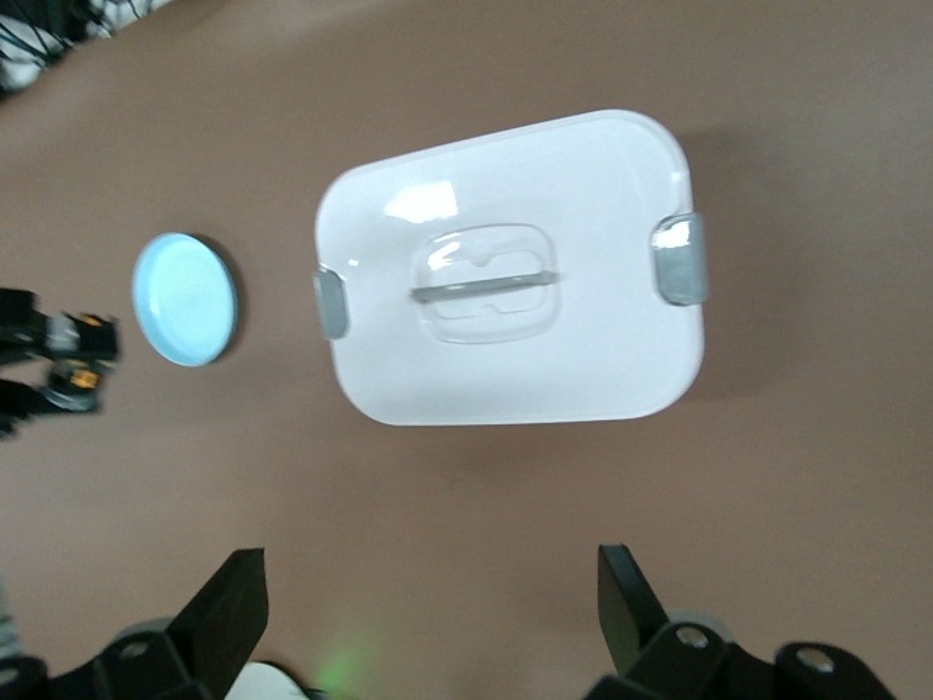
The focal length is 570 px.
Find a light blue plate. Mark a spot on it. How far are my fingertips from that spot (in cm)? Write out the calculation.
Where the fingertips would meet: pixel (432, 557), depth ≈ 16.4 cm
Light blue plate: pixel (182, 283), depth ≈ 81.0 cm
Ahead = object depth - fingertip depth = 81.0 - 16.4 = 64.6 cm
Right of the fingertips ≈ -40.3 cm
Down from the fingertips ≈ -15.9 cm
Total distance = √(ahead² + right² + down²) = √(64.6² + (-40.3)² + (-15.9)²) = 77.8 cm
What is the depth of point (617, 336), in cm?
44.3
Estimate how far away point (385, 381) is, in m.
0.529
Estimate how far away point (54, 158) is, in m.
0.877
